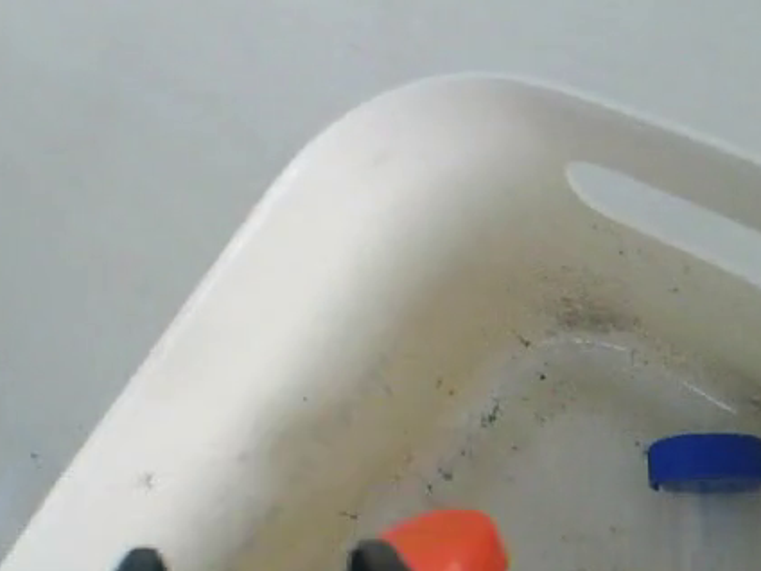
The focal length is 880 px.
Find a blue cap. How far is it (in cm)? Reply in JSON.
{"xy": [709, 460], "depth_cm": 27.2}
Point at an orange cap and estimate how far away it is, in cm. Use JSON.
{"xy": [449, 553], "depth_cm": 30.6}
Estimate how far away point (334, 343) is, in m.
0.280
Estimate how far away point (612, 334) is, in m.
0.302
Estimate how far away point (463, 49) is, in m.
0.397
